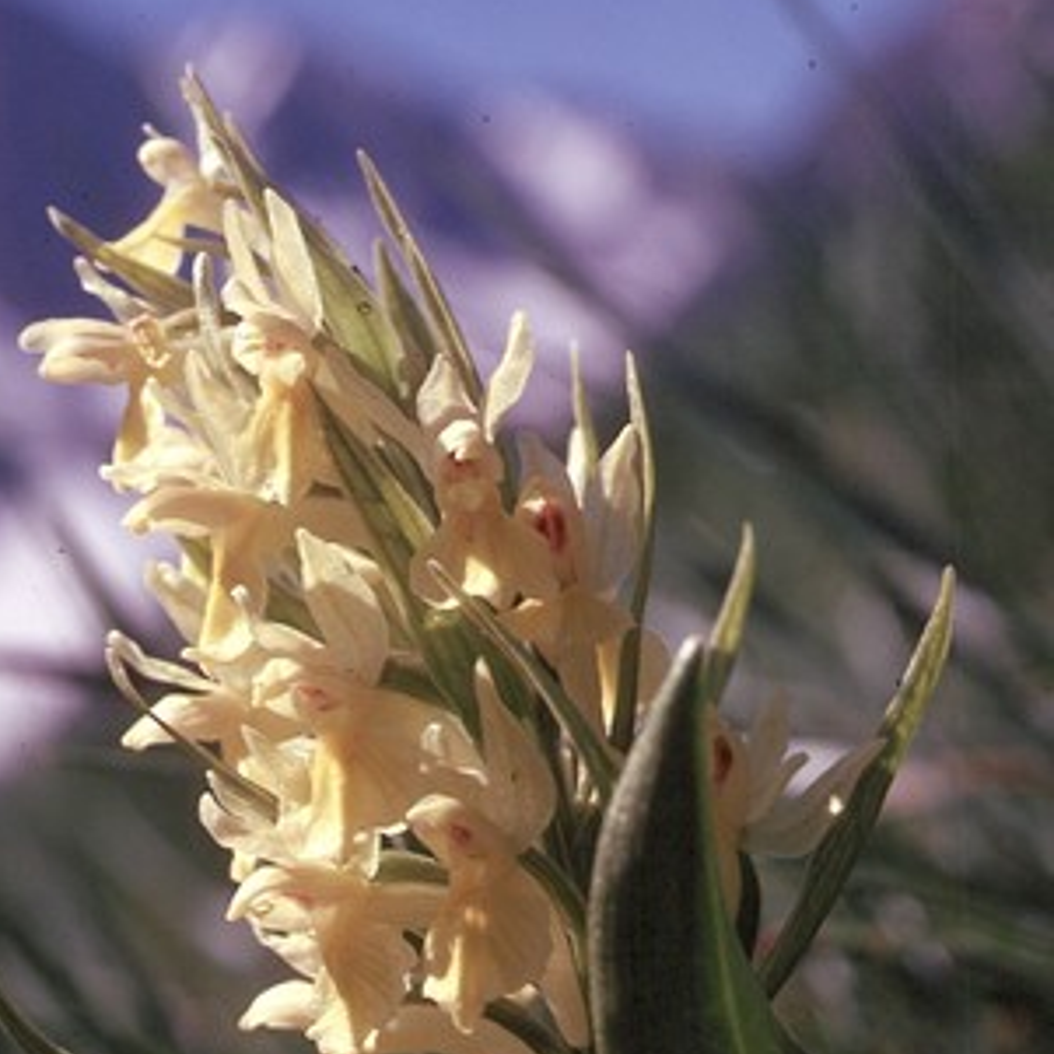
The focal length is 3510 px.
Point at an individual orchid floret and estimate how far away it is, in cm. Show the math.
Position in the image: (495, 884)
Edge pixels: (477, 1024), (481, 667)
Size in pixels = √((481 − 477)² + (1024 − 667)²) = 357 px
True size ≈ 2.2 cm
Depth = focal length × true size ÷ size in pixels = 3510 × 2.2 ÷ 357 = 21.6 cm
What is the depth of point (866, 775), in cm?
22.0
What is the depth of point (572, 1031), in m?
0.22
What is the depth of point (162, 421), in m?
0.23
